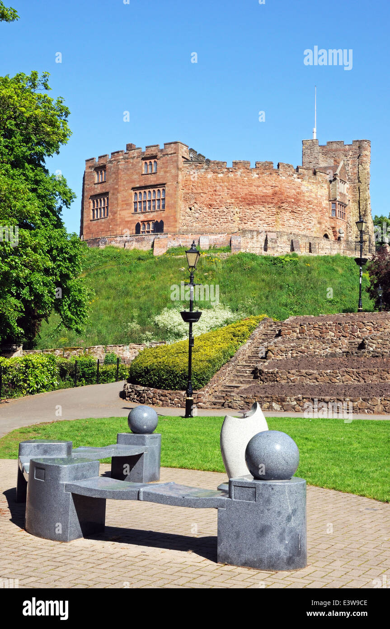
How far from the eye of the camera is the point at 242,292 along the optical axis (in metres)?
36.1

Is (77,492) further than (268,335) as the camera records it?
No

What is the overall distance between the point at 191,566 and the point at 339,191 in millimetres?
53767

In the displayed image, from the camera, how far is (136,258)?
4522cm

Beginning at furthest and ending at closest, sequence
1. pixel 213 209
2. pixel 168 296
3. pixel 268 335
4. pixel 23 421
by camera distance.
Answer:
pixel 213 209
pixel 168 296
pixel 268 335
pixel 23 421

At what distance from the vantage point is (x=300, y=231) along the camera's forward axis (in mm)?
52312

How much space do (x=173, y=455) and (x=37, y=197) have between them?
15119mm

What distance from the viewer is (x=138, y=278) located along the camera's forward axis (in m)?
39.9

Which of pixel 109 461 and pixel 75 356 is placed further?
pixel 75 356

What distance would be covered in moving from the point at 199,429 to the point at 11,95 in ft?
40.7

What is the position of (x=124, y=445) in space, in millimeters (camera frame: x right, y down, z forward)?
(-1091, 2005, 8969)

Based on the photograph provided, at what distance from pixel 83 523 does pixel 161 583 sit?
1.76m

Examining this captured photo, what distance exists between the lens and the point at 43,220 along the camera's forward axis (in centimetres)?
2280

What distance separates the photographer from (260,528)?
5.18 metres

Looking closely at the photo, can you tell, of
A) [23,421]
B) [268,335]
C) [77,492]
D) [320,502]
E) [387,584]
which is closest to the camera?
[387,584]

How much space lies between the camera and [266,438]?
5281 millimetres

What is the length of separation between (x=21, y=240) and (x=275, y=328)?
1197 centimetres

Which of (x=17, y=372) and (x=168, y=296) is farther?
(x=168, y=296)

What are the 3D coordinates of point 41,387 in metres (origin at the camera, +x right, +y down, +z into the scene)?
(-5.61, 2.66, 21.28)

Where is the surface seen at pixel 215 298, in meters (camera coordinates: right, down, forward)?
(1.25, -0.96, 35.06)

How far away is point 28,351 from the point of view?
85.2 ft

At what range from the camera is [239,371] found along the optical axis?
21.7m

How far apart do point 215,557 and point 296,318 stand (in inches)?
800
